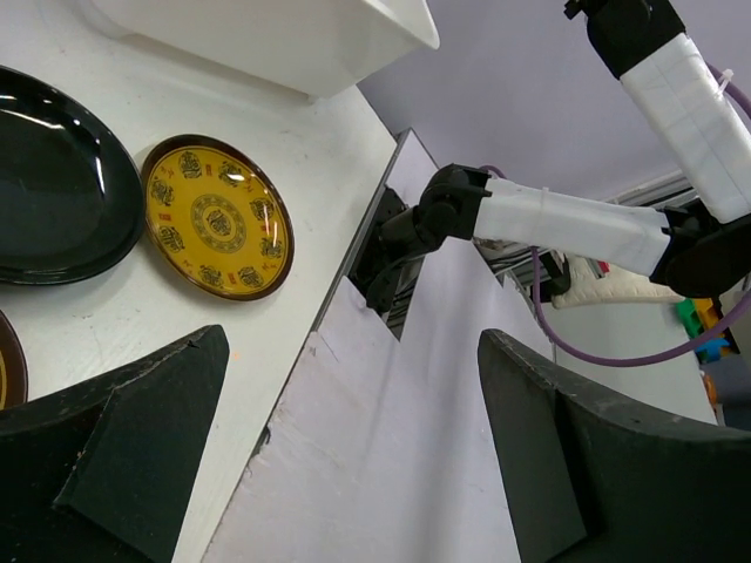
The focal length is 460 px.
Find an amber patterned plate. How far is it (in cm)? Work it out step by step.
Pixel: (217, 217)
Opposite edges: (151, 152), (282, 283)
Size in pixels = sqrt((282 - 151)**2 + (283 - 152)**2) = 185 px
Real size ~ 15.0 cm
Depth = focal length * real size / size in pixels = 460 * 15.0 / 185 = 37.3 cm
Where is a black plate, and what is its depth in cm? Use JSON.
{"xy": [72, 192], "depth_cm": 30.4}
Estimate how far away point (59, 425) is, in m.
0.07
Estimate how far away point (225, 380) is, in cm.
36.0
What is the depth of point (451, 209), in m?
0.50
